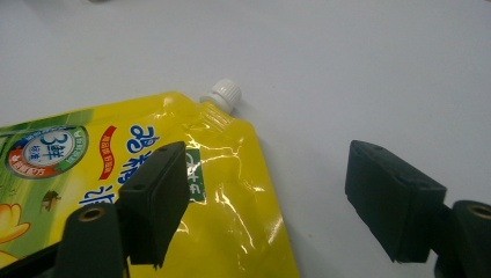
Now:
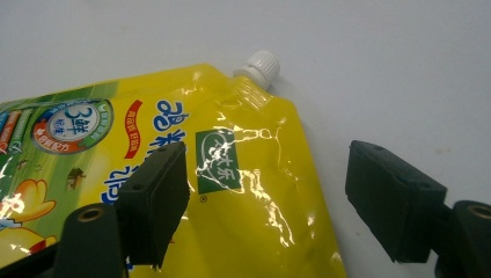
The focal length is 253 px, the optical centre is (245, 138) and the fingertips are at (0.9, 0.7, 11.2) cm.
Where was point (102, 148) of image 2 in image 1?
[77, 171]
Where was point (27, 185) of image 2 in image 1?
[2, 209]
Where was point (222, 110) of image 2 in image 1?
[190, 132]
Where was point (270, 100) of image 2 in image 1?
[232, 122]
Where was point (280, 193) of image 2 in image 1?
[240, 203]
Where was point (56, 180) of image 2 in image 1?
[30, 203]
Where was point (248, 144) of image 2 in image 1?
[212, 161]
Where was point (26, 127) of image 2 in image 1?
[1, 155]
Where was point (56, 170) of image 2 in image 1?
[30, 194]
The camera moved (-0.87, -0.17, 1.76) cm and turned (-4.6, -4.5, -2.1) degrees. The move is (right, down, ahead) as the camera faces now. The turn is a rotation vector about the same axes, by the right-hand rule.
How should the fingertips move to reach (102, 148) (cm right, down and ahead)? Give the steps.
In image 1: (77, 171)
Lens distortion: small
Without the rotation = (77, 171) rotated by (4.6, 4.5, 2.1) degrees = (105, 144)
Disparity in y = 144 - 148 = -4 px, too small to triangulate
Depth by eye ≈ 13.1 cm
Right of the camera = (x - centre x) * depth / focal length = (102 - 245) * 13.1 / 253 = -7.4 cm
Down from the camera = (y - centre y) * depth / focal length = (148 - 138) * 13.1 / 253 = 0.5 cm
From the fingertips = (right, down, depth) - fingertips = (-7.4, 0.5, 13.1) - (0.9, 0.7, 11.2) = (-8.3, -0.2, 1.9) cm
Is that point where the fingertips would close? no
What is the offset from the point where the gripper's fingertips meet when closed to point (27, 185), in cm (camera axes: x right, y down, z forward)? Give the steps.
In image 1: (2, 209)
Lens distortion: small, but the shift is too small to rely on once the turn is undone
Depth by eye ≈ 11.8 cm
Right of the camera = (x - centre x) * depth / focal length = (27 - 245) * 11.8 / 253 = -10.2 cm
Down from the camera = (y - centre y) * depth / focal length = (185 - 138) * 11.8 / 253 = 2.2 cm
From the fingertips = (right, down, depth) - fingertips = (-10.2, 2.2, 11.8) - (0.9, 0.7, 11.2) = (-11.1, 1.5, 0.6) cm
Is that point where the fingertips would close? no
